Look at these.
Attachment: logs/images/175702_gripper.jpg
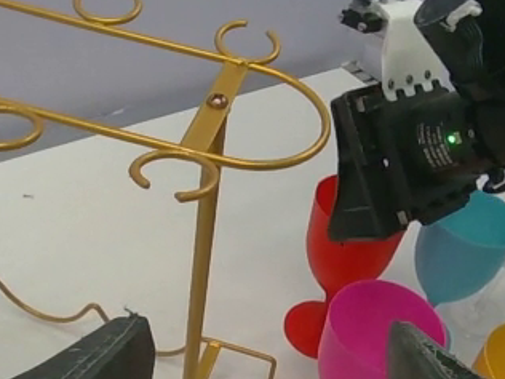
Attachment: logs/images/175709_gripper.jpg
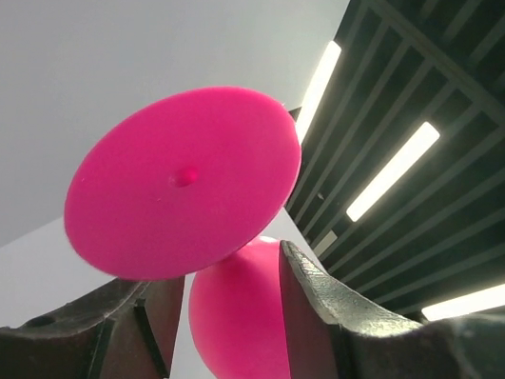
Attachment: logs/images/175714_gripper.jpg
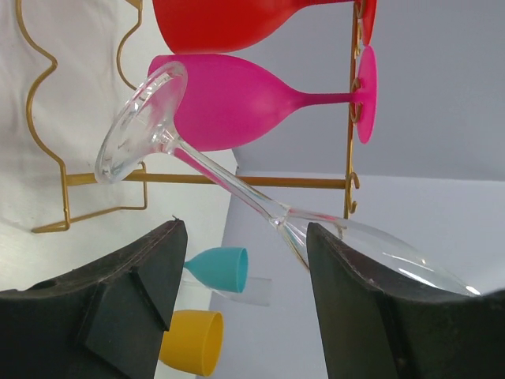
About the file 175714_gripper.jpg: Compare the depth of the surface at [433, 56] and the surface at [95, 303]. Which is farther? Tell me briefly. The surface at [433, 56] lies farther out.
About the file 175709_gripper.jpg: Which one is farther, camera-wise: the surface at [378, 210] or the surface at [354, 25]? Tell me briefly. The farther one is the surface at [378, 210].
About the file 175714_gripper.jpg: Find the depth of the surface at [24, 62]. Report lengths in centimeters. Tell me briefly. 31.3 centimetres or so.
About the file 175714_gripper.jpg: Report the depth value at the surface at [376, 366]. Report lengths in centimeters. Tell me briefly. About 6.7 centimetres.
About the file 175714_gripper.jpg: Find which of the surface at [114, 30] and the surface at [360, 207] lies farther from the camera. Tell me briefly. That's the surface at [360, 207].
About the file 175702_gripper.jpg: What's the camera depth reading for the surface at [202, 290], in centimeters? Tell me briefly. It's 37.4 centimetres away.
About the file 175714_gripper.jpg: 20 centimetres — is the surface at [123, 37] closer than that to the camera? No.
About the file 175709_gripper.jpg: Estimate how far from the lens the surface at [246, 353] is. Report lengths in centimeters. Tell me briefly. Estimated at 16.0 centimetres.
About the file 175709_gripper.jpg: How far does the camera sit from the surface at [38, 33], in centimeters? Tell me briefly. I'd estimate 56.0 centimetres.
